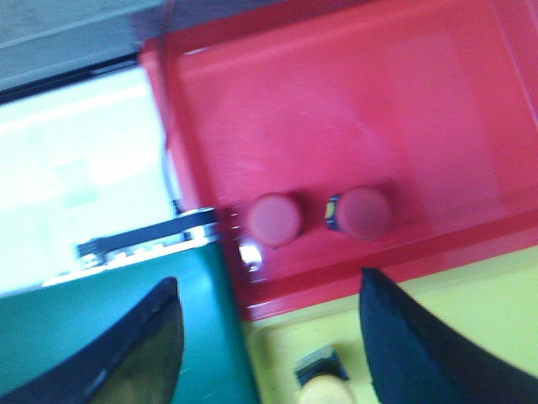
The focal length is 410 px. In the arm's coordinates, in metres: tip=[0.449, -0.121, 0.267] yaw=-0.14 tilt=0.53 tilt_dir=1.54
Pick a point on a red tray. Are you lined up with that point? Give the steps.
Red tray: at (308, 100)
Going straight down, the gripper lands at: (293, 276)
Gap right in the image: about 0.019 m
Gap up in the image: about 0.152 m
Image right, in the arm's axes = (cos(yaw), sin(yaw)) = (cos(-0.14), sin(-0.14)) = (0.990, -0.140)
Image up, in the arm's axes = (-sin(yaw), cos(yaw)) = (0.140, 0.990)
Move = gap right * image right + gap up * image up = 0.019 * (0.990, -0.140) + 0.152 * (0.140, 0.990) = (0.040, 0.148) m
Target = tip + move = (0.449, -0.121) + (0.040, 0.148) = (0.489, 0.027) m
Distance to move = sqrt(0.040^2 + 0.148^2) = 0.153 m
Lined up (within 0.02 m)? 0.153 >= 0.02, so no
